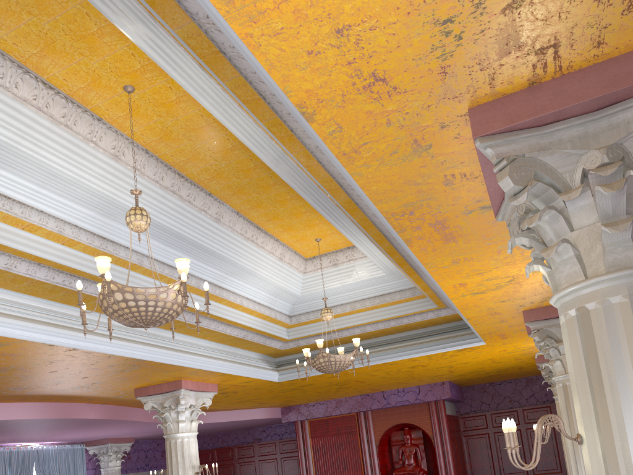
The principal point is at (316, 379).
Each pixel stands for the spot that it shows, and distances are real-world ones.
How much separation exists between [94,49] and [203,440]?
16.5 m

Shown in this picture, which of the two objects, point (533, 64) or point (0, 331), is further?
point (0, 331)

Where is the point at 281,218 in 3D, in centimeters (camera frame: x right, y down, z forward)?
(-47, -220, 718)

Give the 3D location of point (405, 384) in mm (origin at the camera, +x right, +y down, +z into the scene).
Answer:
(2284, 115, 13535)

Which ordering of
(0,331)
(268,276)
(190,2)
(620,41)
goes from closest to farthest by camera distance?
(620,41)
(190,2)
(0,331)
(268,276)

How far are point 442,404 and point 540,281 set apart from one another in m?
8.84

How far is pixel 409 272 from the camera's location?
6.82 metres

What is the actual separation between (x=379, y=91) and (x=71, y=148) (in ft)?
11.5

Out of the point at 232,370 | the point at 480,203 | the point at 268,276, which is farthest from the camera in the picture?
the point at 232,370

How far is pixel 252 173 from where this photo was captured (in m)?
6.00

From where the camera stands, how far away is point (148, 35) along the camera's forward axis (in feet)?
11.0

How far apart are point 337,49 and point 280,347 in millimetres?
8137

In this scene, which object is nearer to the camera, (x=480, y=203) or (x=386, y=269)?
(x=480, y=203)

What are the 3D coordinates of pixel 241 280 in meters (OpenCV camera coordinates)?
(-1.12, -1.49, 7.92)

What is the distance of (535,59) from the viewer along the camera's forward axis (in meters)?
2.22

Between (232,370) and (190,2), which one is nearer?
(190,2)

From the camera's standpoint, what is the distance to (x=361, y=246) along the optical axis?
7.23 metres

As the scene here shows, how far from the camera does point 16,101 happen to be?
416 cm

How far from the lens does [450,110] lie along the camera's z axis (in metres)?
2.50

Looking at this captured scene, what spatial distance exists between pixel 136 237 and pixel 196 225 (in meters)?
0.74

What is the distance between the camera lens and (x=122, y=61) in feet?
13.7

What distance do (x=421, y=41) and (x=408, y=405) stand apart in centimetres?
1288

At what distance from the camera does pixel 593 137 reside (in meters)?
2.40
